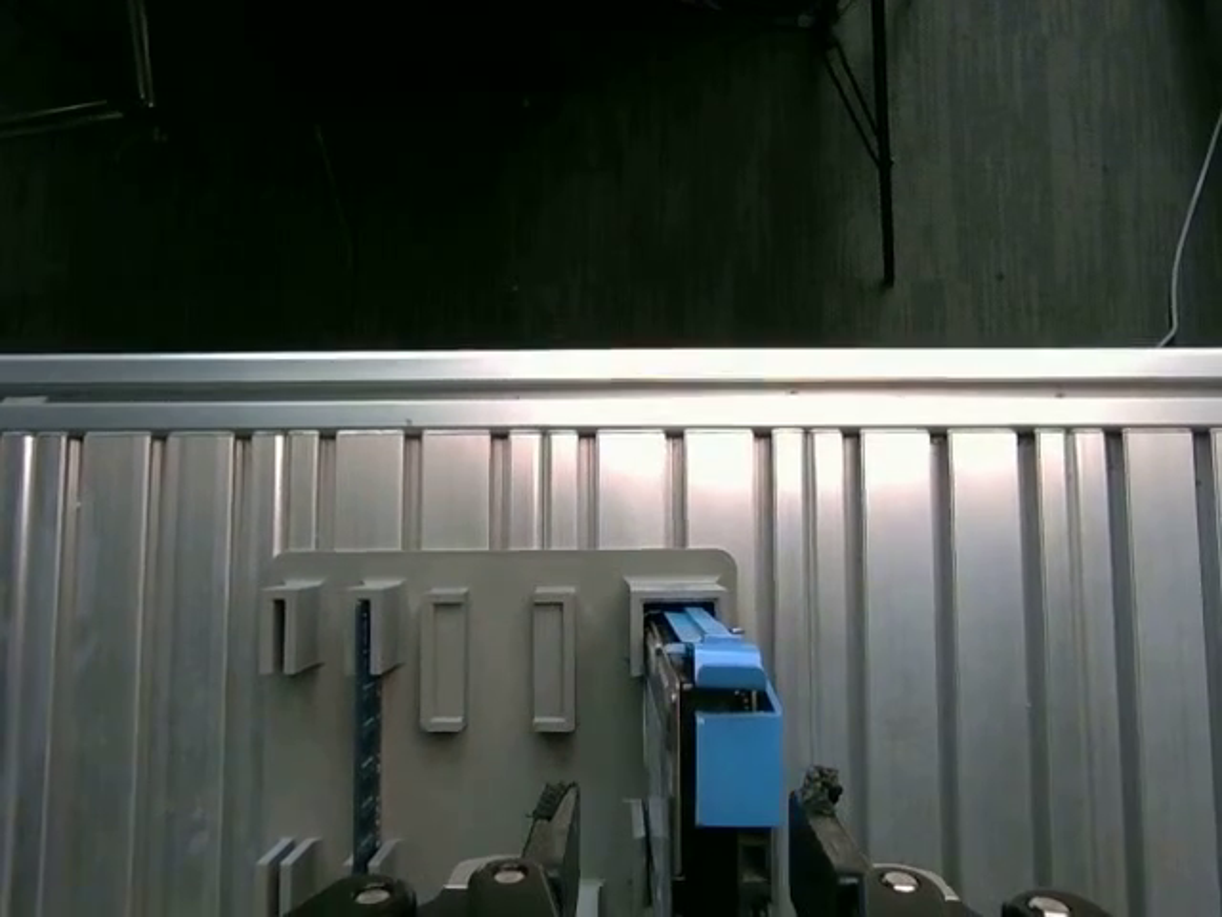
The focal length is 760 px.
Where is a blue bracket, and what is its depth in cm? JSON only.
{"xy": [739, 768], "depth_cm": 17.7}
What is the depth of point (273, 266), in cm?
114.0
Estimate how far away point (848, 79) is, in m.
1.124
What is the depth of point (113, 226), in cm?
115.8
